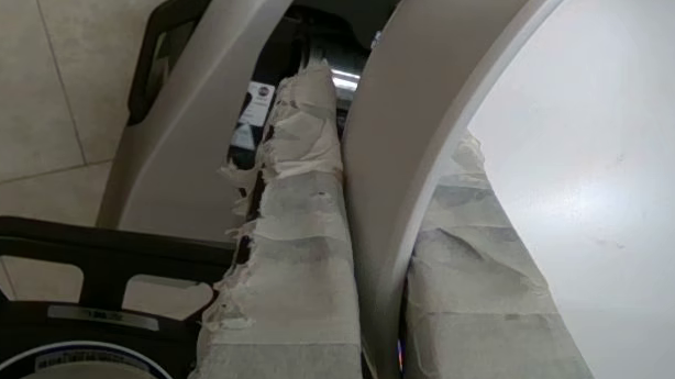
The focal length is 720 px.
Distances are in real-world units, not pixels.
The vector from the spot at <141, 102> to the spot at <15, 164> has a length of 342 millimetres.
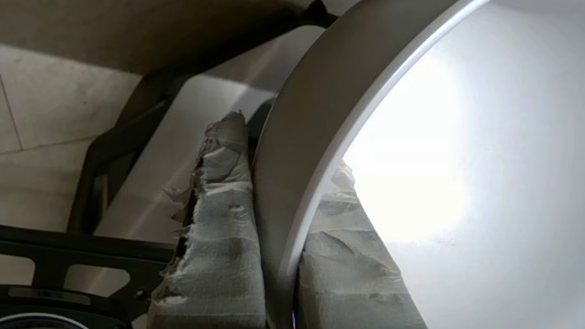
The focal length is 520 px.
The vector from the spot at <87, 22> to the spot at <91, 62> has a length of 58 millimetres.
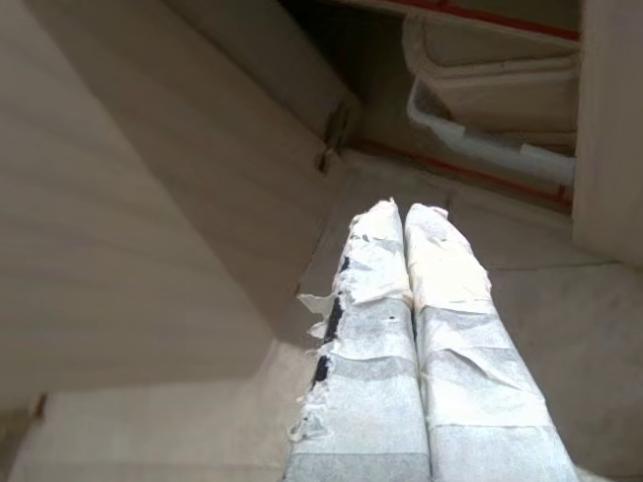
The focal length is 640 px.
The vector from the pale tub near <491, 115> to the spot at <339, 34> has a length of 333 millimetres.
